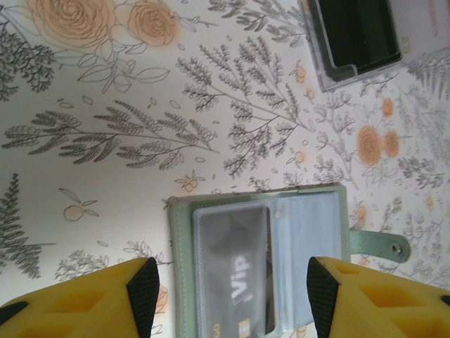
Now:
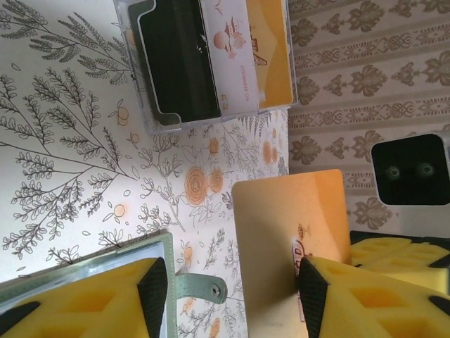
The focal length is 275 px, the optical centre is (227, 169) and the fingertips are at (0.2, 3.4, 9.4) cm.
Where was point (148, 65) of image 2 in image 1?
[323, 23]
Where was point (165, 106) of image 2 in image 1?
[339, 58]
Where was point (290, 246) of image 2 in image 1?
out of view
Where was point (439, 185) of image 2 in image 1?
out of view
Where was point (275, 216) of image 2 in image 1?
out of view
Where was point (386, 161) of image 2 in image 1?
out of view
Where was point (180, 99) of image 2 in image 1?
[355, 48]
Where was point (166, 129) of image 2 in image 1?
[339, 85]
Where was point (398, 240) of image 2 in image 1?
out of view
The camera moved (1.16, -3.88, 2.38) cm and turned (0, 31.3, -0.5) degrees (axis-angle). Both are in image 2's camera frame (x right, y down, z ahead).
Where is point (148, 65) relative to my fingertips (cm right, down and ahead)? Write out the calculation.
Match in image 1: (323, 23)
Lens distortion: small
With the camera's turn undone = (323, 23) rotated by (0, -31.3, 0.5) degrees = (170, 28)
Shift in y = 28 − 65 = -37 px
Pixels from centre = 28 − 169 = -141 px
Depth = (focal length × move down − pixels from centre × move ahead) ÷ shift = (275 × (-3.88) − (-141) × 2.38) ÷ (-37) = (-1067 − (-335.58)) ÷ (-37) = -731.42 ÷ (-37) = 19.8 cm
Right of the camera = (x − centre x) × depth ÷ focal length = (148 − 227) × 19.8 ÷ 275 = -5.7 cm
Down from the camera = (y − centre y) × depth ÷ focal length = (65 − 169) × 19.8 ÷ 275 = -7.5 cm
Offset = (right, down, depth) − fingertips = (-5.7, -7.5, 19.8) − (0.2, 3.4, 9.4) = (-5.9, -10.9, 10.4) cm
Is that point where the fingertips would close? no
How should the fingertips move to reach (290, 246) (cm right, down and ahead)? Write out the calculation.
Match in image 1: out of view, so can't triangulate
Depth by eye ≈ 9.4 cm
Right of the camera = (x − centre x) × depth ÷ focal length = (290 − 227) × 9.4 ÷ 275 = 2.2 cm
Down from the camera = (y − centre y) × depth ÷ focal length = (246 − 169) × 9.4 ÷ 275 = 2.6 cm
Offset = (right, down, depth) − fingertips = (2.2, 2.6, 9.4) − (0.2, 3.4, 9.4) = (2.0, -0.8, 0.0) cm
Is that point where the fingertips would close? maybe
